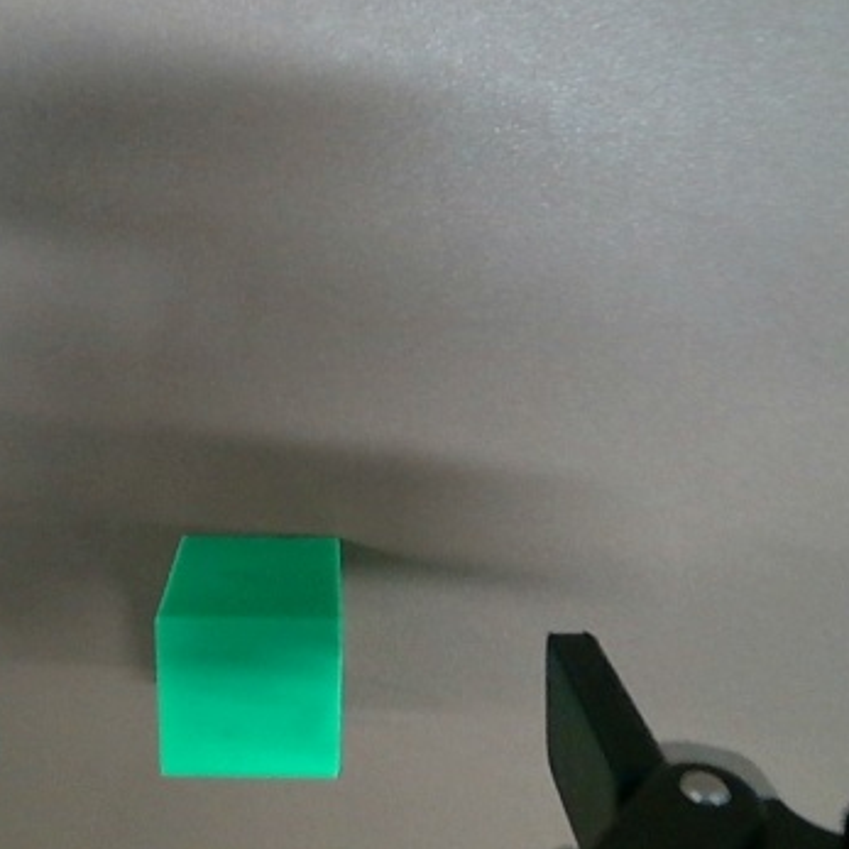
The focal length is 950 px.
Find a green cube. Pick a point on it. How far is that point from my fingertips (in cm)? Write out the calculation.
Where the fingertips would meet: at (269, 651), depth: about 16.4 cm
Green cube: at (253, 603), depth: about 18.1 cm
Forward = object depth - fingertip depth = 18.1 - 16.4 = 1.7 cm
Right of the fingertips: about -0.4 cm
Down from the fingertips: about -0.3 cm
Total distance = sqrt(forward^2 + right^2 + down^2) = sqrt(1.7^2 + (-0.4)^2 + (-0.3)^2) = 1.8 cm
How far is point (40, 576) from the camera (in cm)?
20.9
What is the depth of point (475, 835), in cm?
22.4
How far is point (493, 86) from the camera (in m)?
0.185
